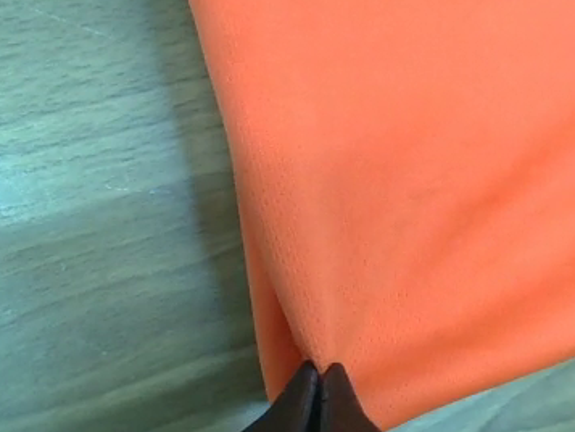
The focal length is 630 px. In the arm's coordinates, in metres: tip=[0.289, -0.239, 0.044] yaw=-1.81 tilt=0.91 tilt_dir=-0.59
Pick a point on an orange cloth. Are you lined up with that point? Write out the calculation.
Orange cloth: pixel (533, 134)
Going straight down, the gripper lands at: (292, 367)
Gap right in the picture ≈ 0.076 m
Gap up in the picture ≈ 0.067 m
Picture right, in the arm's axes = (cos(yaw), sin(yaw)) = (cos(-1.81), sin(-1.81)) = (-0.237, -0.972)
Picture up, in the arm's axes = (-sin(yaw), cos(yaw)) = (0.972, -0.237)
Move = gap right × picture right + gap up × picture up = 0.076 × (-0.237, -0.972) + 0.067 × (0.972, -0.237) = (0.047, -0.090) m
New position = tip + move = (0.289, -0.239) + (0.047, -0.090) = (0.336, -0.329) m
Length of the move = √(0.047² + (-0.090)²) = 0.102 m
Lined up (within 0.02 m)? 0.102 ≥ 0.02, so no
